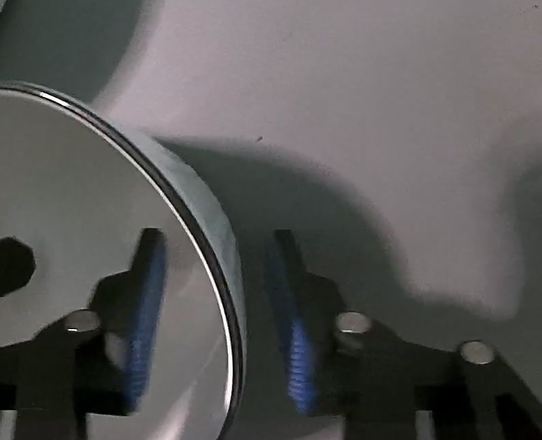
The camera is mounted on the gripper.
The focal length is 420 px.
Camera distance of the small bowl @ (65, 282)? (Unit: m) 0.153 m
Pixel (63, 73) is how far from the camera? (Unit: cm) 14.7 cm
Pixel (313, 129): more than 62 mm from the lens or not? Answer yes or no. yes
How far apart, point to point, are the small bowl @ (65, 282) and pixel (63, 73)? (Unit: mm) 85 mm
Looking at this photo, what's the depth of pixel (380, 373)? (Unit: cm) 7.5 cm
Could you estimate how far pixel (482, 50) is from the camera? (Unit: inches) 4.9 in
